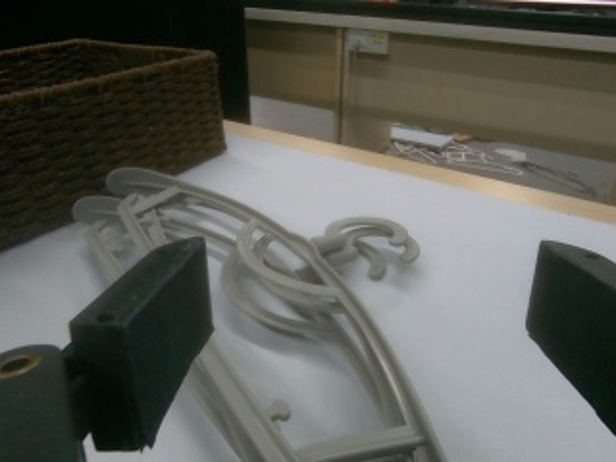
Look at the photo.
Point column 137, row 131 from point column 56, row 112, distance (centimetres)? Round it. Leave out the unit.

8

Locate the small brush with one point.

Not in this picture.

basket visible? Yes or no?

Yes.

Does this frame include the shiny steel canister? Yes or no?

No.

